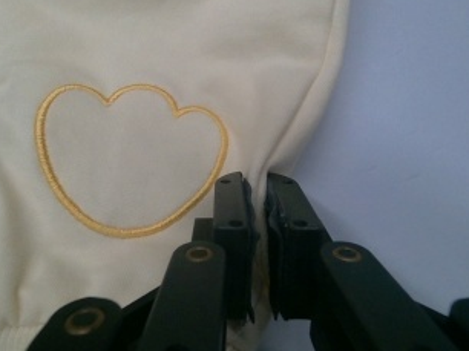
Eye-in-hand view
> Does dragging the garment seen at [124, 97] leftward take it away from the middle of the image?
yes
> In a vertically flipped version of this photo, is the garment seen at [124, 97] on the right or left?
left
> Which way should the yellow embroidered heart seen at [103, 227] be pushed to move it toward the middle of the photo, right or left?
right
